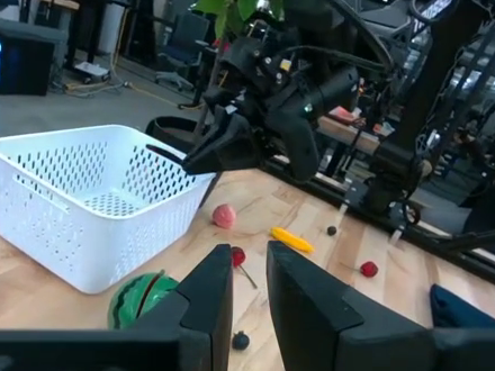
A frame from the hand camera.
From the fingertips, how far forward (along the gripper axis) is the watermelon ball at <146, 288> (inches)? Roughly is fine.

Around 5 in forward.

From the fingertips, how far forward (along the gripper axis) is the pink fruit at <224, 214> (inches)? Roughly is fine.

Around 14 in forward.

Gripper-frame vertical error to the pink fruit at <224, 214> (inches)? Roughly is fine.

Go 5 in down.

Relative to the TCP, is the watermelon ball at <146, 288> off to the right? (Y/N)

N

